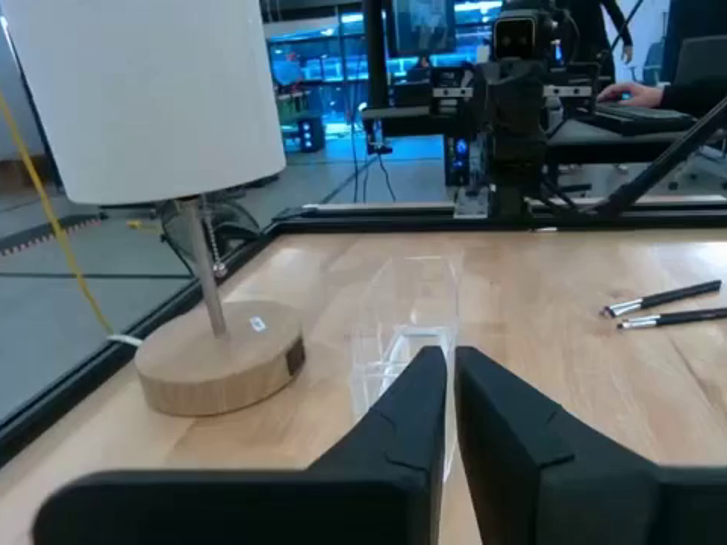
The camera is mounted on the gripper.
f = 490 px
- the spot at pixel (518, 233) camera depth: 69.5 cm
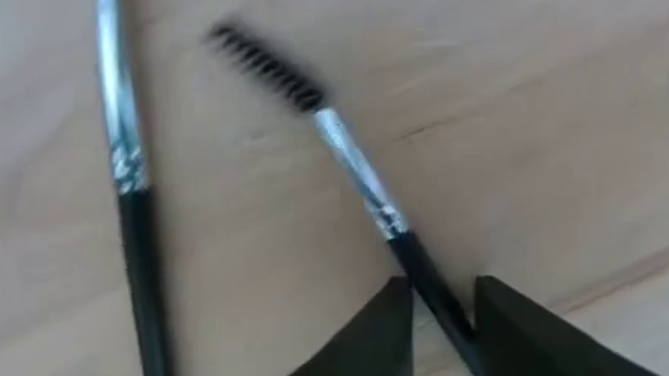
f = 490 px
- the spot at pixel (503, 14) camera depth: 8.9 cm
